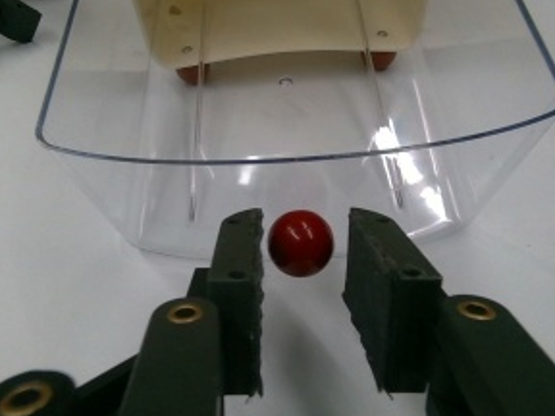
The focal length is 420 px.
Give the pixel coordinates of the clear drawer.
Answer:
[151,128]

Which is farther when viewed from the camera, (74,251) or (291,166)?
(74,251)

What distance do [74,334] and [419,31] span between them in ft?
0.634

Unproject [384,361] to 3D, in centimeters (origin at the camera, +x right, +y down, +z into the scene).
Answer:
(1.9, 2.8, 7.6)

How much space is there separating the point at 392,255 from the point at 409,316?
0.039ft

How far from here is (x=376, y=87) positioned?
0.204m

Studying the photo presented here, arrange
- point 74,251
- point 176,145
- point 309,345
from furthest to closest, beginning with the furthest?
point 176,145
point 74,251
point 309,345

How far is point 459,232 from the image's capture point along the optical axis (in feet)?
0.482

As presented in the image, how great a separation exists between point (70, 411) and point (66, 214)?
124 mm

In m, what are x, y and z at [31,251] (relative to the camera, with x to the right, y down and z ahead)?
(-0.090, 0.016, 0.150)

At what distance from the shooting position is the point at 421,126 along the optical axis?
0.607 ft

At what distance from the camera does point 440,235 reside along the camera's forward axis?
14.6 cm

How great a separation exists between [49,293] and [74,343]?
2.3 cm

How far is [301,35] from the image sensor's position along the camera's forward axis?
20.0 cm

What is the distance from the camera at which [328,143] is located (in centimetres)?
18.0

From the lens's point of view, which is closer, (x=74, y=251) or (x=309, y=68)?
(x=74, y=251)

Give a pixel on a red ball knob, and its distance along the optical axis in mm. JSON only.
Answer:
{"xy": [301, 241], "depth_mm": 89}

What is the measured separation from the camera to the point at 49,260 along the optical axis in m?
0.147

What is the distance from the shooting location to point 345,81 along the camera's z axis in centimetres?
21.0
